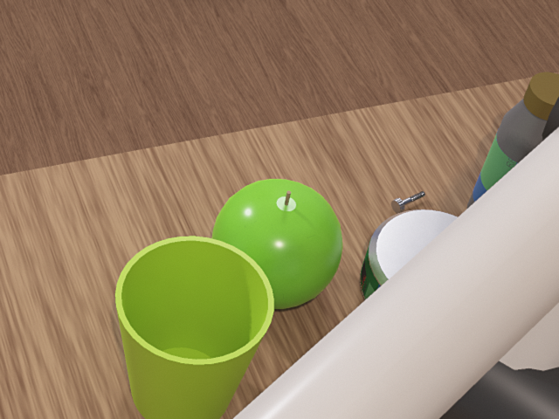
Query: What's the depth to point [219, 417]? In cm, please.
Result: 63.4 cm
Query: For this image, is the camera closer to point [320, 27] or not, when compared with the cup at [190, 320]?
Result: No
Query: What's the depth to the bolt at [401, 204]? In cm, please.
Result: 75.4 cm
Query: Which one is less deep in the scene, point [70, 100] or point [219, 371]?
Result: Point [219, 371]
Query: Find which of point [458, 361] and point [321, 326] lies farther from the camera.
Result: Point [321, 326]
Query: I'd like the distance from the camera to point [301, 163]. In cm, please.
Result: 77.7 cm
